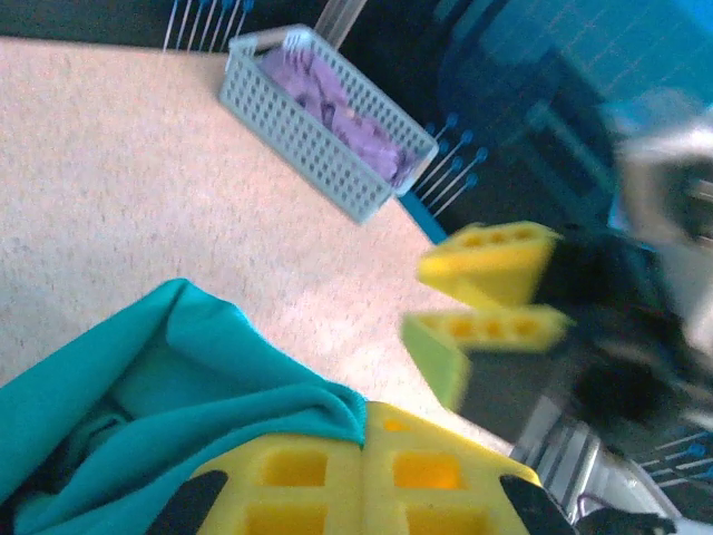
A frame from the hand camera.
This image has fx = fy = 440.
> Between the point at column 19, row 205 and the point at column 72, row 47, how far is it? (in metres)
0.253 m
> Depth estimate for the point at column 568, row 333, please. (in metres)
0.148 m
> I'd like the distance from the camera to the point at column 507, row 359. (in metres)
0.148 m
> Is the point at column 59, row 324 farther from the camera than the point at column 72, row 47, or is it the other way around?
The point at column 72, row 47
